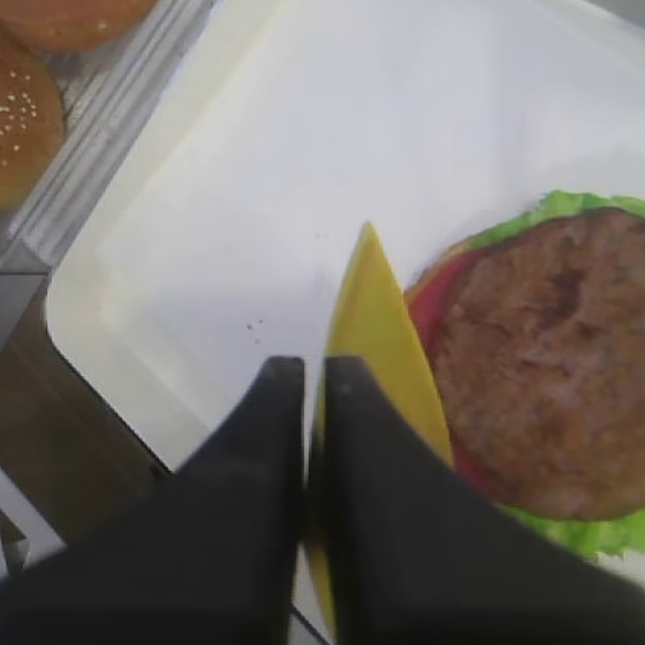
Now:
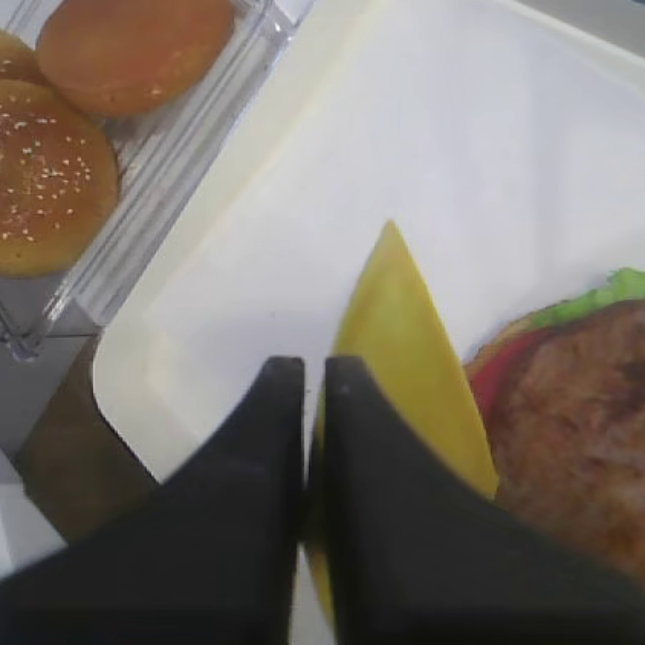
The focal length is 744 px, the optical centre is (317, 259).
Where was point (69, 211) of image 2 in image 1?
[16, 148]
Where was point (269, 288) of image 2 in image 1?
[220, 222]
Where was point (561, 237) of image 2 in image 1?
[499, 166]
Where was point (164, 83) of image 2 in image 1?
[110, 17]
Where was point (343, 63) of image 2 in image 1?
[290, 0]
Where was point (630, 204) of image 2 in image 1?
[563, 133]
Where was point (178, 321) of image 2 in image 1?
[129, 258]
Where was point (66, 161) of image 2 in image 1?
[11, 96]
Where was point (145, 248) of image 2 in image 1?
[95, 186]
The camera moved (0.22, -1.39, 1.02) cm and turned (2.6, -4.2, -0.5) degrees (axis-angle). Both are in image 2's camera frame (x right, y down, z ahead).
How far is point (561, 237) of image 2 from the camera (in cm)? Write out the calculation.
In image 1: (499, 166)
Lens distortion: small
Without the rotation = (499, 166) rotated by (-2.6, 4.2, 0.5) degrees = (558, 200)
Shift in y = 200 - 237 = -37 px
Pixels from centre = 200 - 259 = -59 px
Depth = (focal length × move down - pixels from centre × move ahead) / shift = (744 × (-1.39) - (-59) × 1.02) / (-37) = (-1034.16 - (-60.18)) / (-37) = -973.98 / (-37) = 26.3 cm
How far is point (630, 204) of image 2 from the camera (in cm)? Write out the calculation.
In image 1: (563, 133)
Lens distortion: small
Without the rotation = (563, 133) rotated by (-2.6, 4.2, 0.5) degrees = (624, 167)
Shift in y = 167 - 204 = -37 px
Pixels from centre = 167 - 259 = -92 px
Depth = (focal length × move down - pixels from centre × move ahead) / shift = (744 × (-1.39) - (-92) × 1.02) / (-37) = (-1034.16 - (-93.84)) / (-37) = -940.32 / (-37) = 25.4 cm
